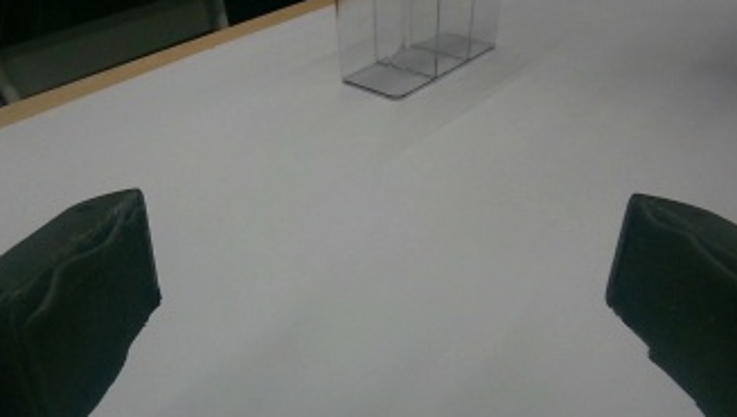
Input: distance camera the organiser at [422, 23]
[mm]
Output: 337 mm or so.
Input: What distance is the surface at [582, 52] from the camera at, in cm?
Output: 40.2 cm, roughly.
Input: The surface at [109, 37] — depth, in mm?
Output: Maybe 1608 mm.
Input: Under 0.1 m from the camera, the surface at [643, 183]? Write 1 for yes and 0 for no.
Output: 0
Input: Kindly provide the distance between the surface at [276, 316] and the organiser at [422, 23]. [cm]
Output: Best guess: 23.1 cm.
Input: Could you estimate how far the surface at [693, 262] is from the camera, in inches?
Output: The camera is 2.8 in from the surface at [693, 262].
